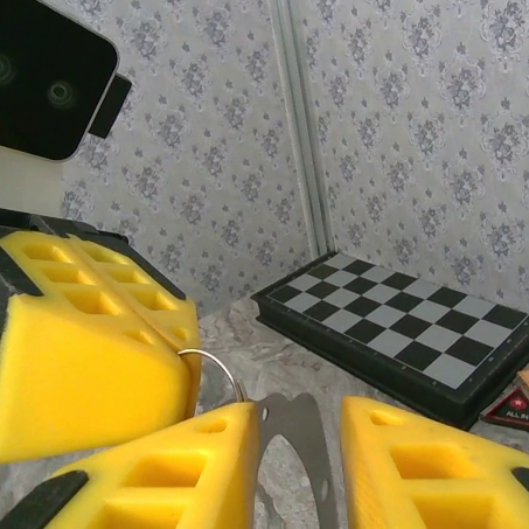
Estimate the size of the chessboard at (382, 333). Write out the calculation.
True span ≈ 36.7 cm
Edge pixels: (256, 293), (513, 376)
Span in the image = sqrt((513 - 256)^2 + (376 - 293)^2) = 270 px
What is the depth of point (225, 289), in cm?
83.2
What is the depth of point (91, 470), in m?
0.066
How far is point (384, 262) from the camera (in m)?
0.815
